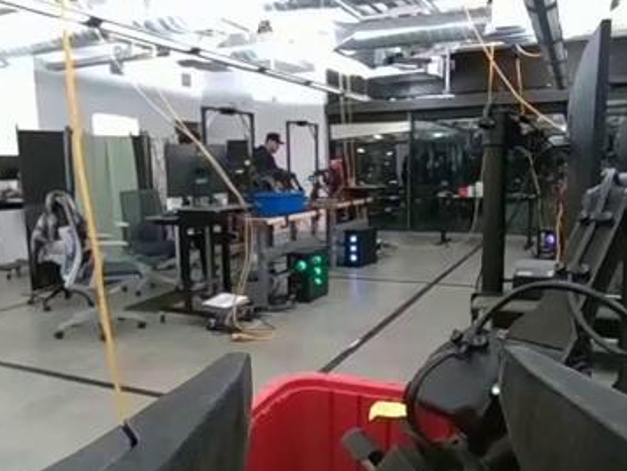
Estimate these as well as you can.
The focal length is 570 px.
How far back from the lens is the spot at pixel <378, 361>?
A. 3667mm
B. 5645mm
A

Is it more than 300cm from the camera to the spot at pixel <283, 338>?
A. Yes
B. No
A

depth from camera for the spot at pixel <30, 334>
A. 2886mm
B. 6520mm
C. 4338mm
C

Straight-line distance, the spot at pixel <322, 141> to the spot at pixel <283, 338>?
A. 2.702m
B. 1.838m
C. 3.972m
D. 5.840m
A

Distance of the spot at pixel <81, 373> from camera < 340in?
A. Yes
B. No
A

